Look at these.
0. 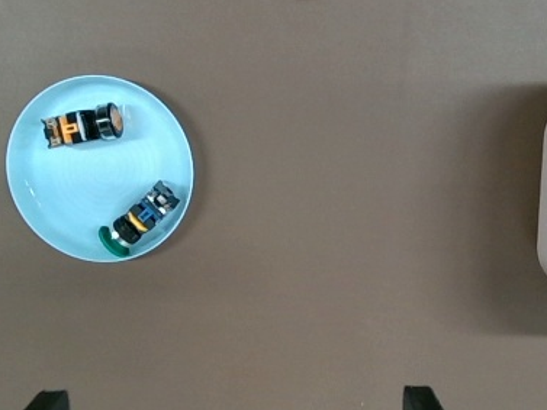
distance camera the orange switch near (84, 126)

It's 524 millimeters away.

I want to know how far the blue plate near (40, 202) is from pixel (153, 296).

150 millimeters or so.

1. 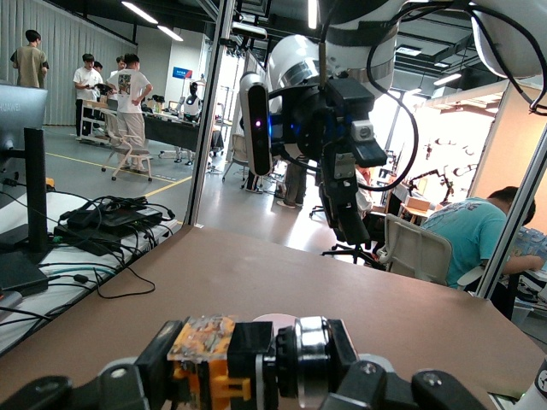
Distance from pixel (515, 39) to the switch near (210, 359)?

About 509 millimeters apart.

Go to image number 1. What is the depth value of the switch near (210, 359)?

It's about 119 millimeters away.

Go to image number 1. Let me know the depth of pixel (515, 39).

410 millimeters.

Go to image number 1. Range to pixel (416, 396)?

That's 101 millimeters.

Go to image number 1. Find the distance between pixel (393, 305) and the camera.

I'd say 1056 millimeters.

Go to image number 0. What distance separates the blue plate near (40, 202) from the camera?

The depth is 568 millimeters.

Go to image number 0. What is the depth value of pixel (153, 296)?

The camera is 591 millimeters from pixel (153, 296).

